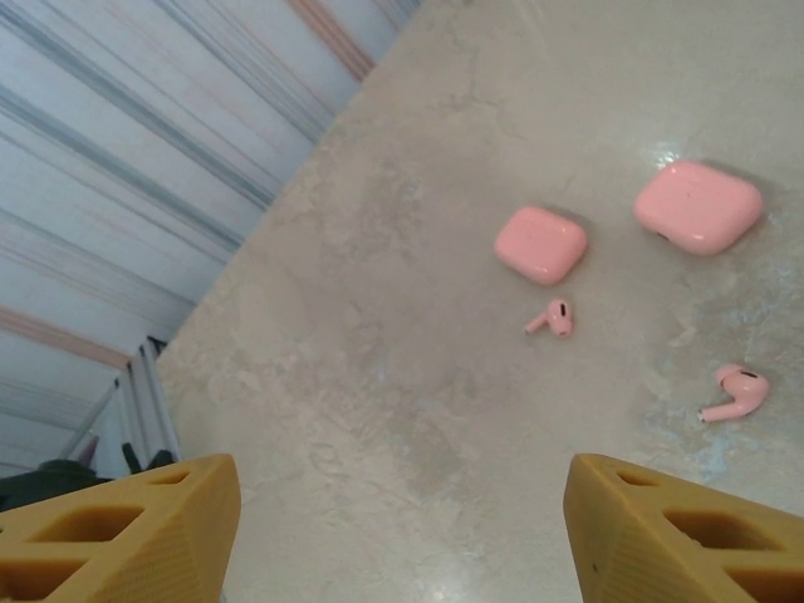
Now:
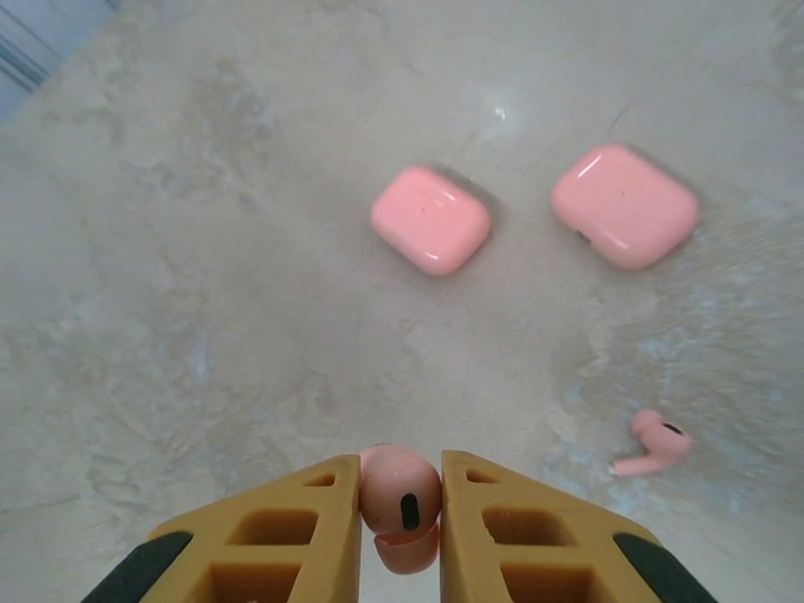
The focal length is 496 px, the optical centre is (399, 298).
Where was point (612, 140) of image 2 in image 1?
[688, 157]
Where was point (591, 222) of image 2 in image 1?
[665, 223]
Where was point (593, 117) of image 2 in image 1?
[670, 143]
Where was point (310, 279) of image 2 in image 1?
[455, 303]
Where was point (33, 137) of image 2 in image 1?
[268, 238]
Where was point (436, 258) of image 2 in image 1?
[546, 271]
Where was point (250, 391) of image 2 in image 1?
[416, 388]
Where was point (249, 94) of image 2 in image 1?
[406, 181]
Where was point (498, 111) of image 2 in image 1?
[591, 156]
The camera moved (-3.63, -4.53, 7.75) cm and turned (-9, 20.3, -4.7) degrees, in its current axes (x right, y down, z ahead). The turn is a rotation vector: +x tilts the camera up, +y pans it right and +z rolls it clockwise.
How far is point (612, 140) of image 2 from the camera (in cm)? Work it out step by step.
In image 1: (688, 157)
Lens distortion: small
Without the rotation = (688, 157) rotated by (9, -20.3, 4.7) degrees = (506, 109)
Parallax in x = 506 - 612 = -106 px
Pixels from centre = 506 - 399 = 107 px
Depth = (focal length * move right - pixels from centre * move ahead) / parallax = (496 * (-3.63) - 107 * 7.75) / (-106) = (-1800.48 - 829.25) / (-106) = -2629.73 / (-106) = 24.8 cm
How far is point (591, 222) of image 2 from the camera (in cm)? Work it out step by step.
In image 1: (665, 223)
Lens distortion: small
Without the rotation = (665, 223) rotated by (9, -20.3, 4.7) degrees = (480, 167)
Parallax in x = 480 - 591 = -111 px
Pixels from centre = 480 - 399 = 81 px
Depth = (focal length * move right - pixels from centre * move ahead) / parallax = (496 * (-3.63) - 81 * 7.75) / (-111) = (-1800.48 - 627.75) / (-111) = -2428.23 / (-111) = 21.9 cm
